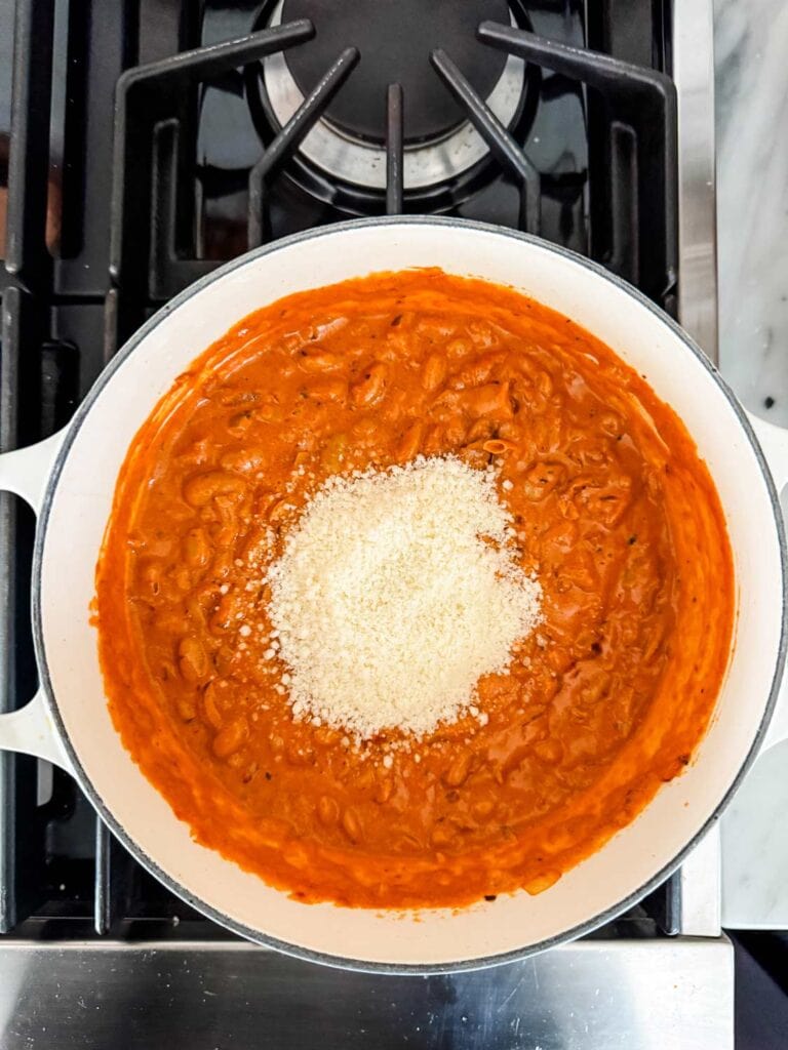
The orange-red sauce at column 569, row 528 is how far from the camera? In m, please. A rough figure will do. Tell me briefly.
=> About 0.45 m.
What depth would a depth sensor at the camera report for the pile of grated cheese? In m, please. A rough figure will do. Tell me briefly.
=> Around 0.44 m.
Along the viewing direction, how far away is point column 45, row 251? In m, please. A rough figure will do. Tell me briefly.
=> Point column 45, row 251 sits about 0.45 m away.
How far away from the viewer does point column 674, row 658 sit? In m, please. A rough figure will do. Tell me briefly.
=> About 0.46 m.
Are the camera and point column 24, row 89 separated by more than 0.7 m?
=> No.
